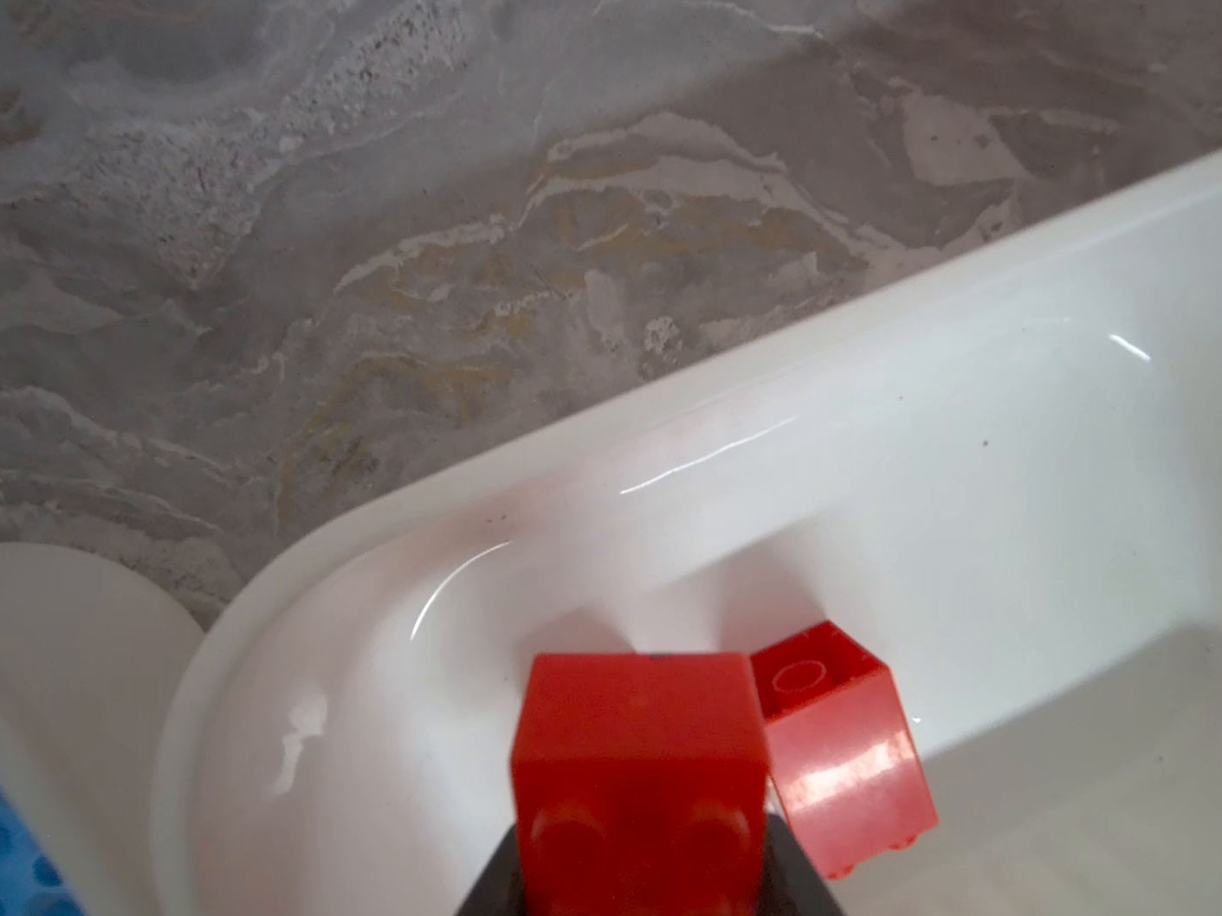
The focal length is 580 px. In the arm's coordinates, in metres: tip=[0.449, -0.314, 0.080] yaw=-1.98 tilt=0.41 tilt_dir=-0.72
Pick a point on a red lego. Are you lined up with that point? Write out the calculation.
Red lego: at (641, 765)
Going straight down, the gripper lands at: (646, 845)
Offset right in the image ~ -0.004 m
Offset up in the image ~ 0.023 m
Image right, in the arm's axes = (cos(yaw), sin(yaw)) = (cos(-1.98), sin(-1.98)) = (-0.398, -0.917)
Image up, in the arm's axes = (-sin(yaw), cos(yaw)) = (0.917, -0.398)
Move = offset right * image right + offset up * image up = -0.004 * (-0.398, -0.917) + 0.023 * (0.917, -0.398) = (0.023, -0.005) m
Target = tip + move = (0.449, -0.314) + (0.023, -0.005) = (0.472, -0.319) m
Length of the move = sqrt(0.023**2 + (-0.005)**2) = 0.024 m
Lined up (within 0.02 m)? 0.024 >= 0.02, so no
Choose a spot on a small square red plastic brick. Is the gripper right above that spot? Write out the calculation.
Small square red plastic brick: at (849, 776)
Going straight down, the gripper lands at: (646, 845)
Offset right in the image ~ 0.048 m
Offset up in the image ~ -0.004 m
Image right, in the arm's axes = (cos(yaw), sin(yaw)) = (cos(-1.98), sin(-1.98)) = (-0.398, -0.917)
Image up, in the arm's axes = (-sin(yaw), cos(yaw)) = (0.917, -0.398)
Move = offset right * image right + offset up * image up = 0.048 * (-0.398, -0.917) + (-0.004) * (0.917, -0.398) = (-0.023, -0.042) m
Target = tip + move = (0.449, -0.314) + (-0.023, -0.042) = (0.426, -0.356) m
Length of the move = sqrt((-0.023)**2 + (-0.042)**2) = 0.048 m
Lined up (within 0.02 m)? 0.048 >= 0.02, so no
